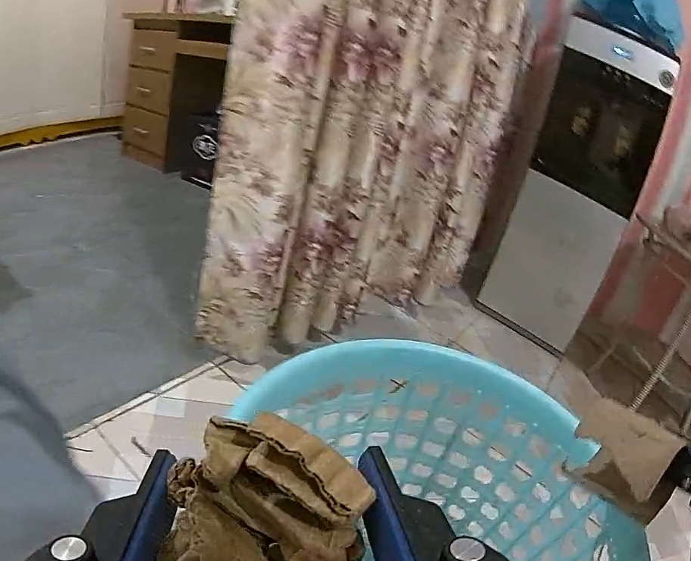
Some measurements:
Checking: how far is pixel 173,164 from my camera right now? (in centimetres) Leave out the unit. 197.3
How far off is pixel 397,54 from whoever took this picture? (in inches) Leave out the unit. 32.2
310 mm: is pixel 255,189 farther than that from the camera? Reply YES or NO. YES
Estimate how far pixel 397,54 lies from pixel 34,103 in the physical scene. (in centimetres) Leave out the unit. 218.5
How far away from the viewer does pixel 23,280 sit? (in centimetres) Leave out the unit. 105.5
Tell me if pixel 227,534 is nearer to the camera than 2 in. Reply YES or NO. NO
